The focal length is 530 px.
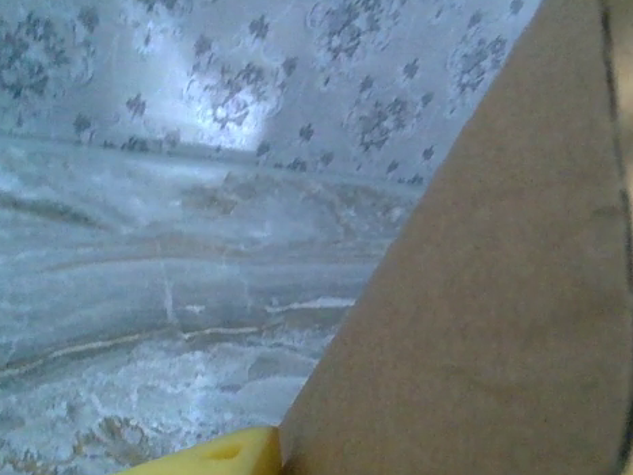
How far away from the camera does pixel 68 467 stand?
184 millimetres

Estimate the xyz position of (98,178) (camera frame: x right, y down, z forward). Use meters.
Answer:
(-0.116, -0.031, 0.294)

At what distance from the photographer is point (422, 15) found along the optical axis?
35.0 cm

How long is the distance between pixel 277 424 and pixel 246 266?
0.300 ft

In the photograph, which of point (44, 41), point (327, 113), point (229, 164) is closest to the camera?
point (44, 41)

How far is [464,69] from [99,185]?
0.266 meters

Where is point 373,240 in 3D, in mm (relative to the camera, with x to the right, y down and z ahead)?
(38, 2, 349)

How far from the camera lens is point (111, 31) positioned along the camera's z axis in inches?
11.61

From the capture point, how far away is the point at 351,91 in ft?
1.229

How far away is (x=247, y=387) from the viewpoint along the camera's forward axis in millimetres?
233

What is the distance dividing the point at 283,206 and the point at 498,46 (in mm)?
204

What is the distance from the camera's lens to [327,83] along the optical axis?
36.3 centimetres

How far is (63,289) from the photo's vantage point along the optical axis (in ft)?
0.772

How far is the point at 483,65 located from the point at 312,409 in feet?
1.227

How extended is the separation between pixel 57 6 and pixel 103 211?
0.342 feet

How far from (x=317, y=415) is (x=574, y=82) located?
5.7 centimetres

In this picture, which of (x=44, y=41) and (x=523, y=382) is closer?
(x=523, y=382)

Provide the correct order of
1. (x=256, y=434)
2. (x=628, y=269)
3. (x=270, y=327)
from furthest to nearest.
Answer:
(x=270, y=327) → (x=256, y=434) → (x=628, y=269)

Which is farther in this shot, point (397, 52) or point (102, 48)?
point (397, 52)

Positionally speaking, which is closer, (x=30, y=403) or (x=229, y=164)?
(x=30, y=403)

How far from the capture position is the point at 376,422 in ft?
0.206

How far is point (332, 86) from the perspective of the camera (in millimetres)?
367

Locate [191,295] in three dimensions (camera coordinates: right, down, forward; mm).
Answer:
(-59, 28, 259)
